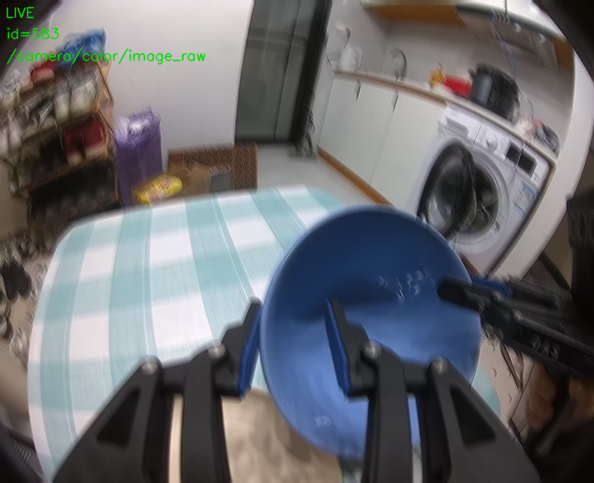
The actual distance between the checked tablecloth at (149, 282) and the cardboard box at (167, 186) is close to 604 mm.
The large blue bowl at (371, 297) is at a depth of 171 mm.
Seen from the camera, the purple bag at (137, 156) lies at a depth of 642 mm.
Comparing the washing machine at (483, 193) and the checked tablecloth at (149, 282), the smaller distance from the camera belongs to the checked tablecloth.
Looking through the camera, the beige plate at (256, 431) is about 165 mm away.
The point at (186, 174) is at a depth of 918 mm.
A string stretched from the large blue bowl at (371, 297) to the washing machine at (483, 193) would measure 1203 mm.
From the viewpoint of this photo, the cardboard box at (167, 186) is 742 mm away.
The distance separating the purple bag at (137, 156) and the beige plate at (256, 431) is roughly 881 mm.
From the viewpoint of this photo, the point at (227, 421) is 167 mm away.
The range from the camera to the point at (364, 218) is 150 mm.
